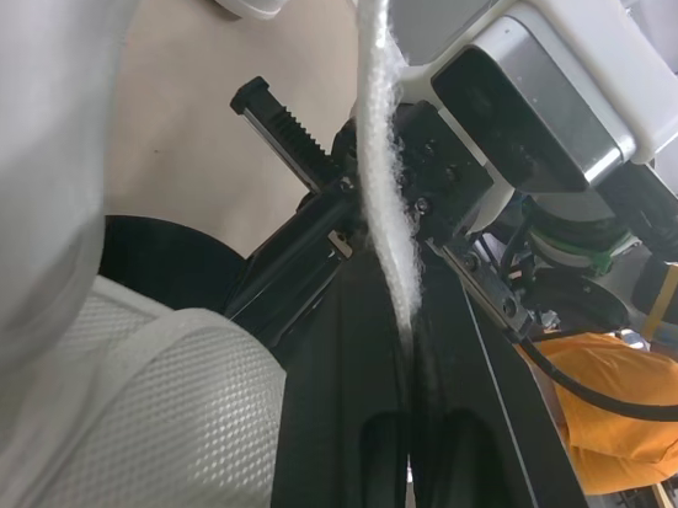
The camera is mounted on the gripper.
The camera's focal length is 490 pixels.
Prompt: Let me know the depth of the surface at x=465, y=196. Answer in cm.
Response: Estimated at 13.2 cm.

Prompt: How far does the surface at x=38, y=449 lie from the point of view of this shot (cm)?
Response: Looks like 7.4 cm.

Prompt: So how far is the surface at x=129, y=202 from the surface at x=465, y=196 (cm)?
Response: 10.1 cm or so.

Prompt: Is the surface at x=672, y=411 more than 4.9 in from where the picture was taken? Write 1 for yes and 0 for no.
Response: 1

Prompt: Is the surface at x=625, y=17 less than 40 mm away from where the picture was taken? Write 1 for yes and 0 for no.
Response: 0

